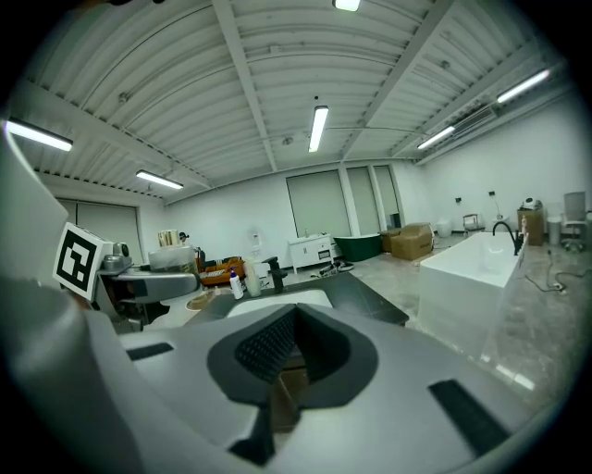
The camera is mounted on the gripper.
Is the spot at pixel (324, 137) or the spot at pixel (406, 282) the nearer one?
The spot at pixel (406, 282) is nearer.
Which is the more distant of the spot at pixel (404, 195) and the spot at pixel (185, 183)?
The spot at pixel (404, 195) is farther.
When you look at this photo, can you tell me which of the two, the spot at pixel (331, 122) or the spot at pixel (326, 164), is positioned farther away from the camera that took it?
Probably the spot at pixel (326, 164).
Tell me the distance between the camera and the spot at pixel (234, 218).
3.38 metres from the camera.
